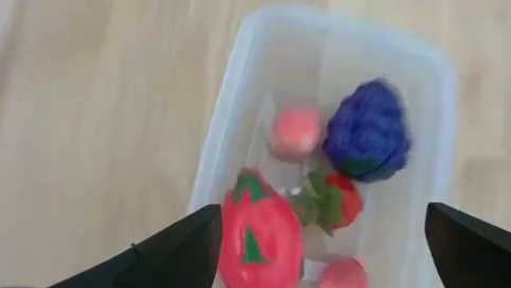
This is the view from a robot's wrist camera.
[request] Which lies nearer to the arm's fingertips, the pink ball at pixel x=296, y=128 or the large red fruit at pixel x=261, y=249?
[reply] the large red fruit
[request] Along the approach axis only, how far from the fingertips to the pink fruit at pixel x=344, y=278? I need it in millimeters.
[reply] 62 millimeters
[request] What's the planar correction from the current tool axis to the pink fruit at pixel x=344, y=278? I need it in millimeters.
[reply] right 20 millimeters, then down 75 millimeters
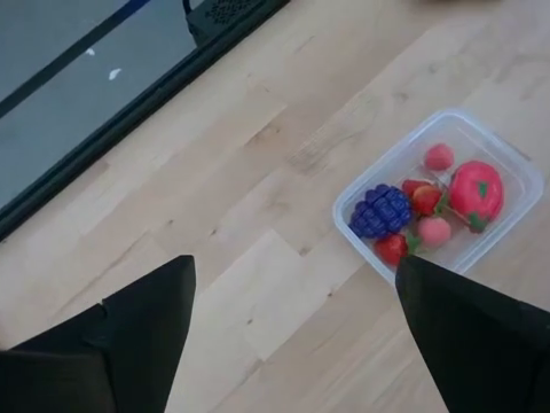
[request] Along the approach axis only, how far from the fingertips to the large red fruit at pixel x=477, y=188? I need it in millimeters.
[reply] 231 millimeters
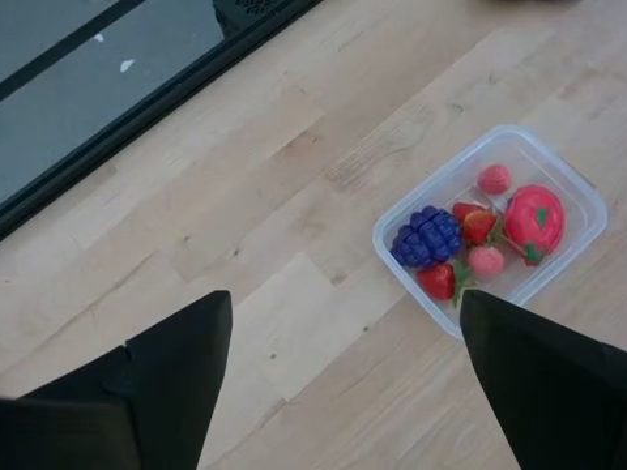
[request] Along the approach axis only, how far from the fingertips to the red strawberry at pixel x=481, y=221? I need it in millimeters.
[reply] 240 millimeters
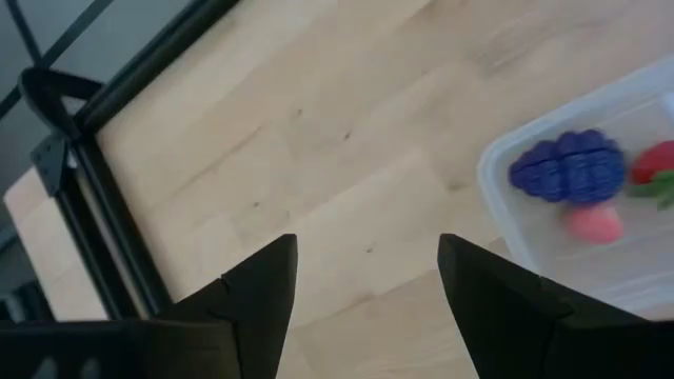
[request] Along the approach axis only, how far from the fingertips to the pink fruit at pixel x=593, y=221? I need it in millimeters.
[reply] 103 millimeters
